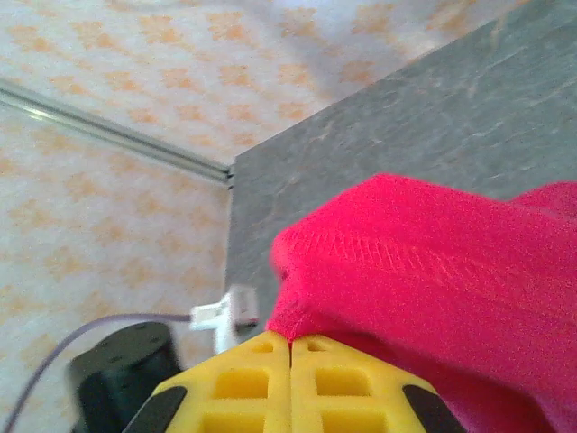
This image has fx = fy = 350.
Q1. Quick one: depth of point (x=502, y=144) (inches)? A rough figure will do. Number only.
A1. 15

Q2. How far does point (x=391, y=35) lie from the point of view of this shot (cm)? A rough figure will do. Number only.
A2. 46

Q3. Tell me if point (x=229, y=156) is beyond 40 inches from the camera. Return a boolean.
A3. false

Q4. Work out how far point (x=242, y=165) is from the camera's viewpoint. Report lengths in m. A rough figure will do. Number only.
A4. 0.77

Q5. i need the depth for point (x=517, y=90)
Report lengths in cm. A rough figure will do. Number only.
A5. 39

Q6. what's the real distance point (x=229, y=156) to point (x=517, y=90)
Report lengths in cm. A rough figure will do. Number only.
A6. 57

